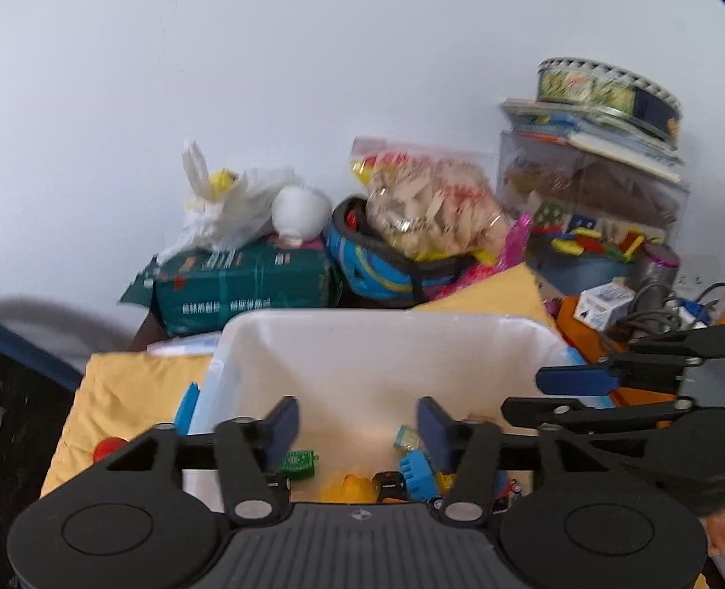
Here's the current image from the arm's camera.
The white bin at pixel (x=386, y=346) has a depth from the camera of 11.0in.
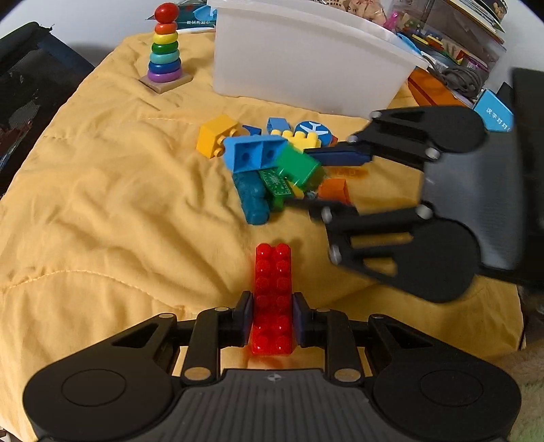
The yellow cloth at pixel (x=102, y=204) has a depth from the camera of 6.6in.
